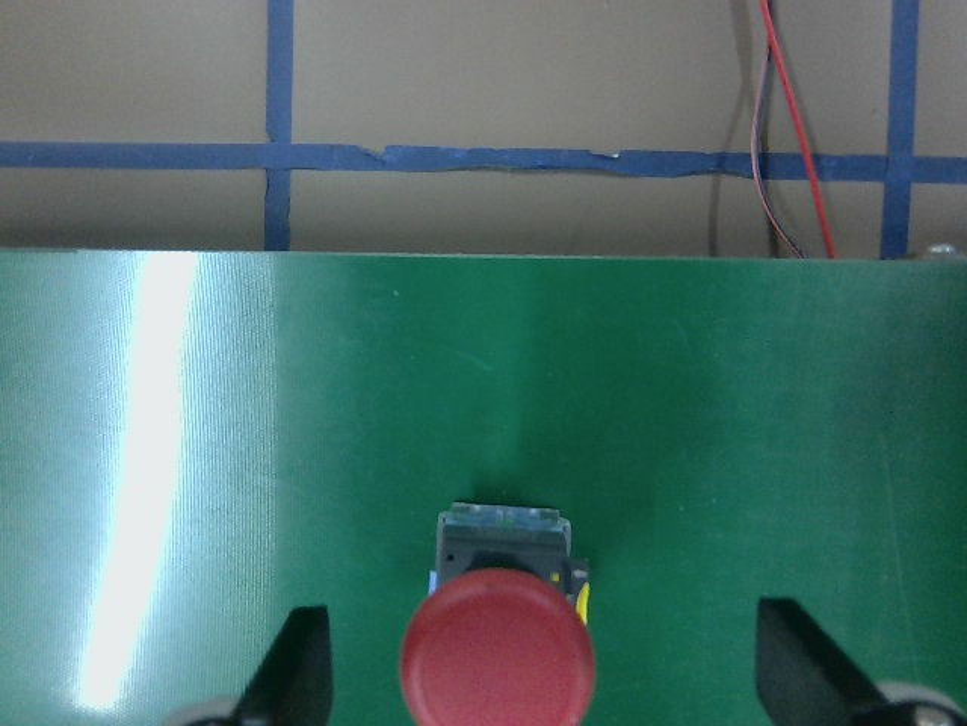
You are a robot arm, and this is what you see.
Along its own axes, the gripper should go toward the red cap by 9 millimetres to the left and 6 millimetres down.
